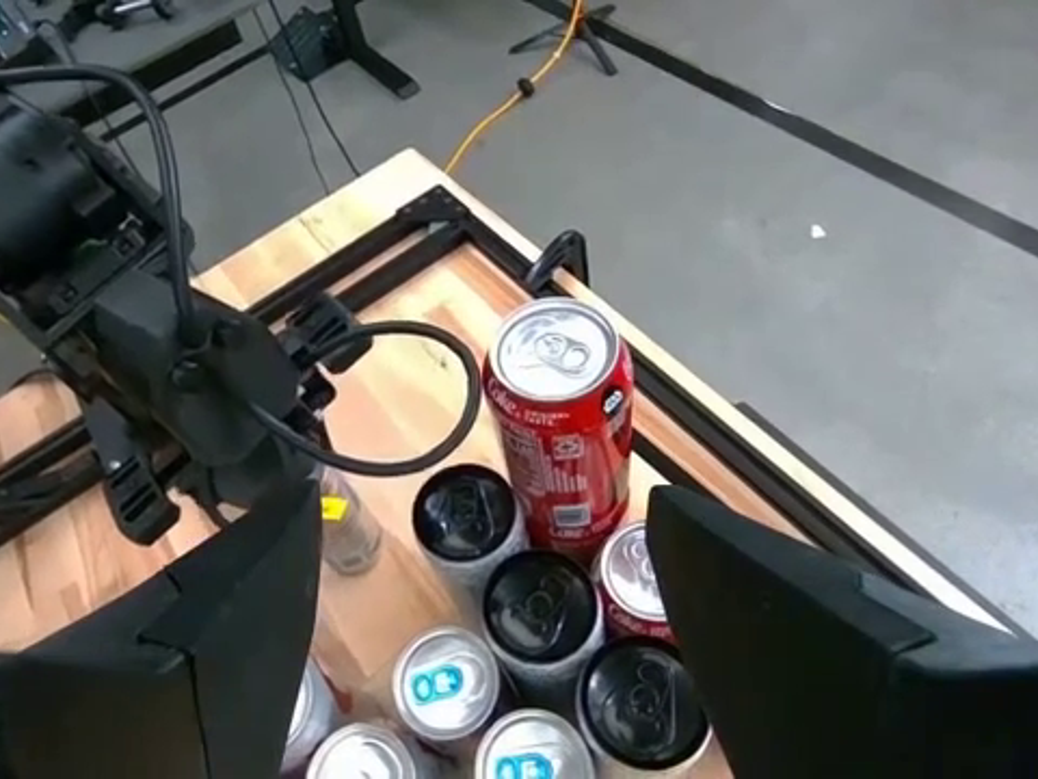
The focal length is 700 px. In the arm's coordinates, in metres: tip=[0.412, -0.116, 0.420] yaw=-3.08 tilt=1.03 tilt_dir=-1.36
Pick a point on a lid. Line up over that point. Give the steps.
Lid: at (541, 596)
Spot straight below the gripper: below the picture
Gap right in the picture ≈ -0.014 m
Gap up in the picture ≈ 0.069 m
Picture right, in the arm's axes = (cos(yaw), sin(yaw)) = (cos(-3.08), sin(-3.08)) = (-0.998, -0.062)
Picture up, in the arm's axes = (-sin(yaw), cos(yaw)) = (0.062, -0.998)
Move = gap right × picture right + gap up × picture up = -0.014 × (-0.998, -0.062) + 0.069 × (0.062, -0.998) = (0.018, -0.068) m
Target = tip + move = (0.412, -0.116) + (0.018, -0.068) = (0.430, -0.184) m
Length of the move = √(0.018² + (-0.068)²) = 0.070 m
Lined up already (within 0.02 m)? 0.070 ≥ 0.02, so no
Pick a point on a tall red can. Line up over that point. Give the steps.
Tall red can: at (556, 371)
Spot straight below the gripper: below the picture
Gap right in the picture ≈ 0.008 m
Gap up in the picture ≈ 0.128 m
Picture right, in the arm's axes = (cos(yaw), sin(yaw)) = (cos(-3.08), sin(-3.08)) = (-0.998, -0.062)
Picture up, in the arm's axes = (-sin(yaw), cos(yaw)) = (0.062, -0.998)
Move = gap right × picture right + gap up × picture up = 0.008 × (-0.998, -0.062) + 0.128 × (0.062, -0.998) = (0.000, -0.128) m
Target = tip + move = (0.412, -0.116) + (0.000, -0.128) = (0.412, -0.244) m
Length of the move = √(0.000² + (-0.128)²) = 0.128 m
Lined up already (within 0.02 m)? 0.128 ≥ 0.02, so no
